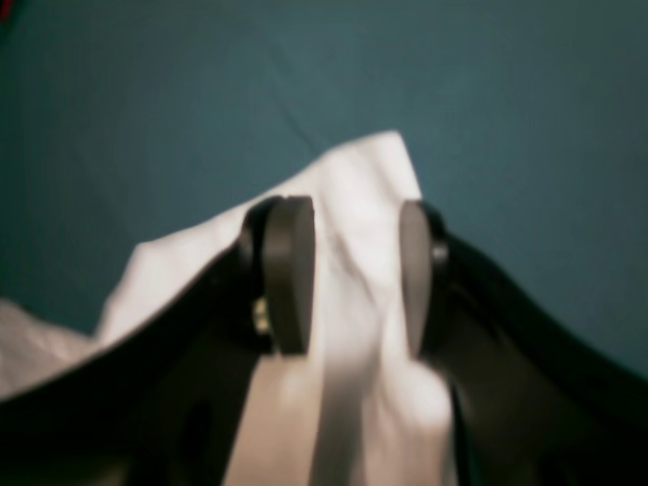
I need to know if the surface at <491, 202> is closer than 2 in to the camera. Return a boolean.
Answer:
false
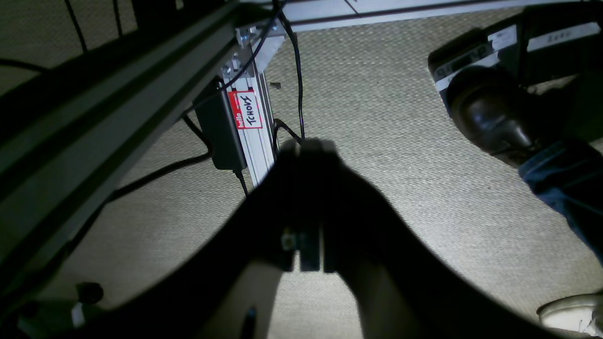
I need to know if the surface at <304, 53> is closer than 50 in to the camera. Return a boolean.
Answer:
true
